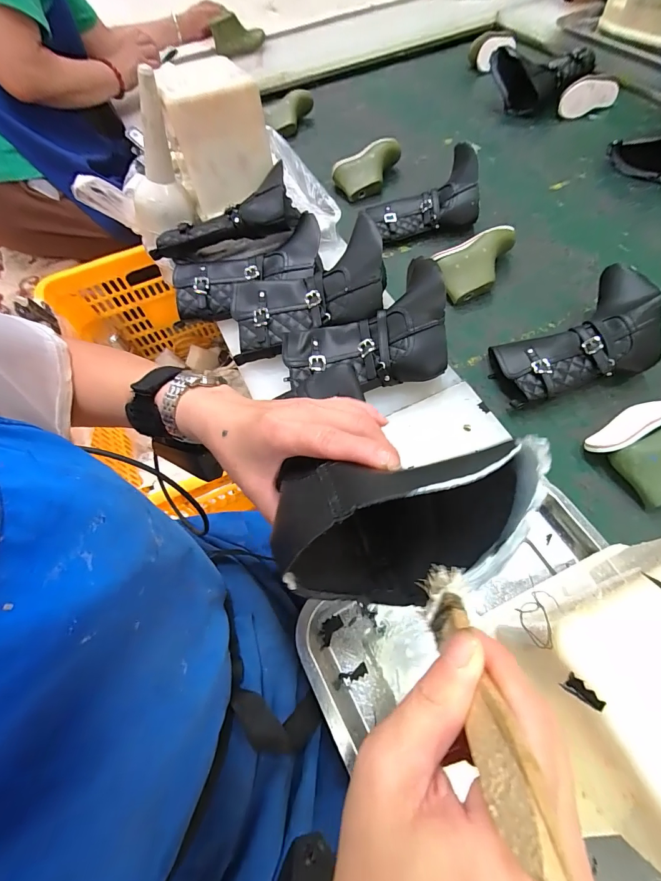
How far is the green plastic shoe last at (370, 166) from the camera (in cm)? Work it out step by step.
Opposite edges: (334, 186), (401, 148)
Physical size: about 15.4 cm
Size in the image = sqrt((401 - 334)^2 + (186 - 148)^2) = 77 px
Focal length: about 370 px
Depth = focal length * physical size / size in the image = 370 * 15.4 / 77 = 74.0 cm
